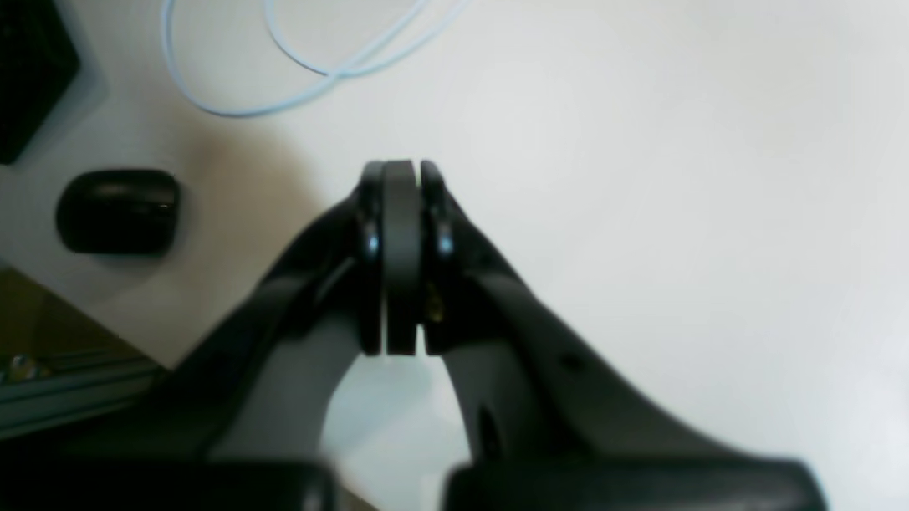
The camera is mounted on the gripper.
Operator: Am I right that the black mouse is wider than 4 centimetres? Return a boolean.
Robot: true
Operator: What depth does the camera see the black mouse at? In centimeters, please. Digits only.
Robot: 32.2
